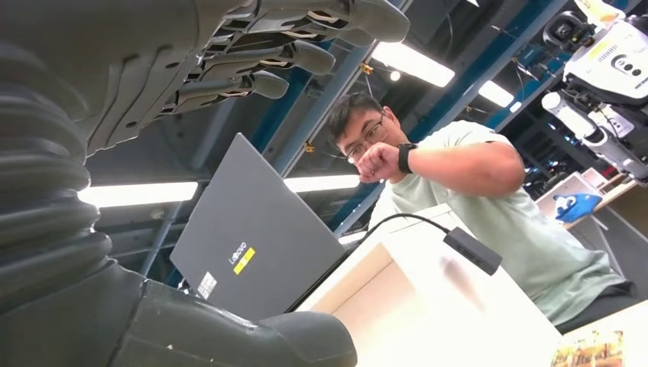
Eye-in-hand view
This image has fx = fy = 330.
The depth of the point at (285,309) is 0.522 m.
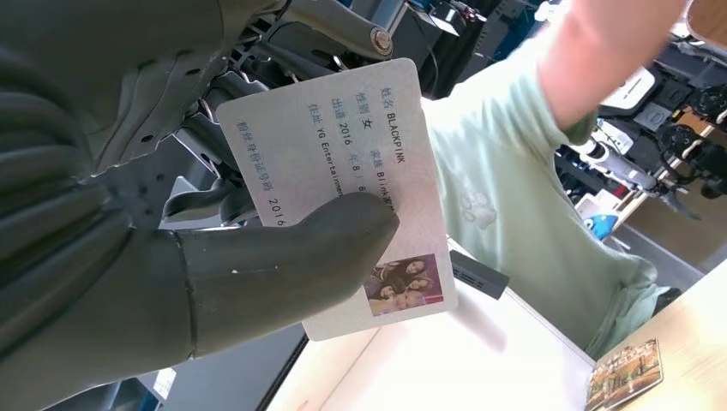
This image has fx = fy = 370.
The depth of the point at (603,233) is 2.256 m.
